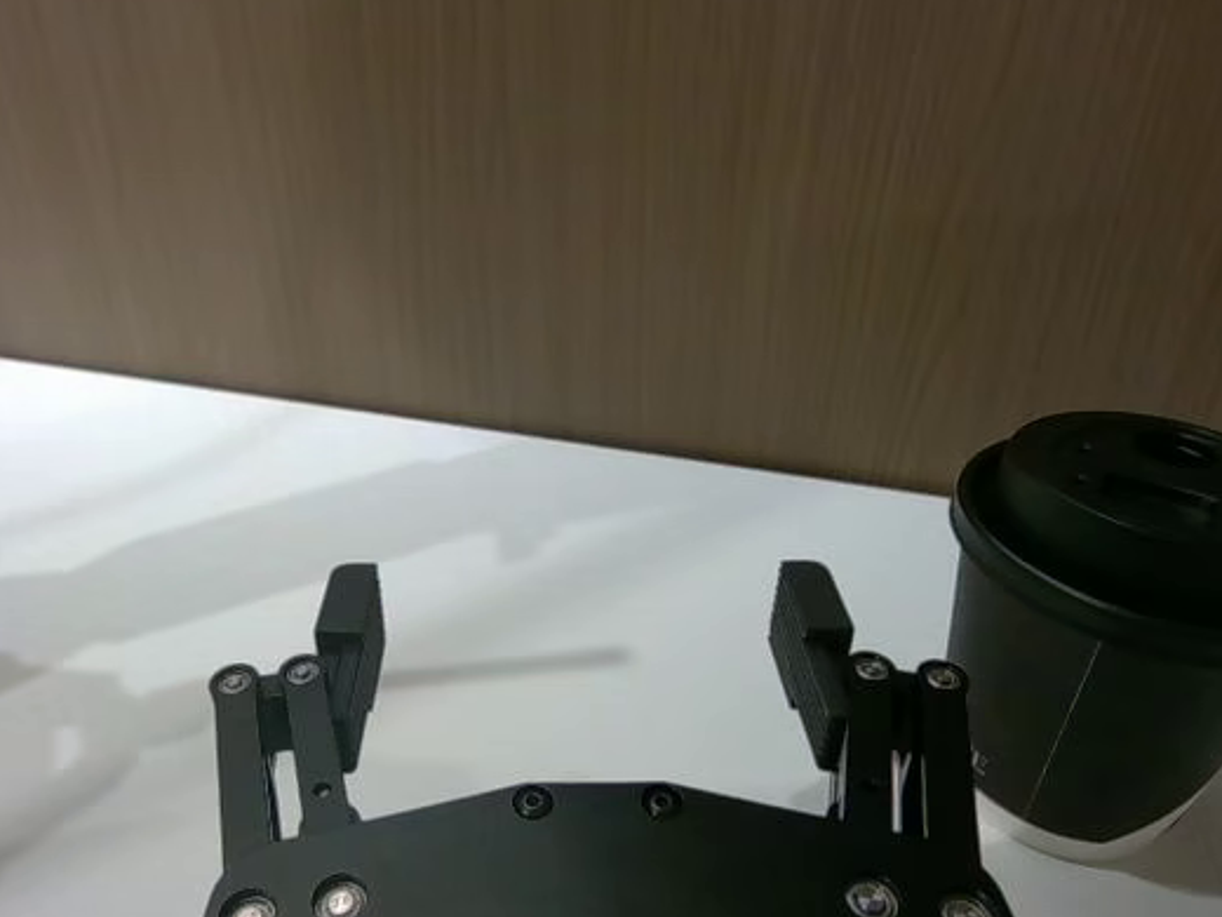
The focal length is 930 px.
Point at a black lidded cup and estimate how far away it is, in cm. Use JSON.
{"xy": [1122, 610], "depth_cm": 20.0}
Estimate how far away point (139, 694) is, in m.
0.33
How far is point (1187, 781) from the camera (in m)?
0.23
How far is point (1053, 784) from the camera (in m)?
0.23
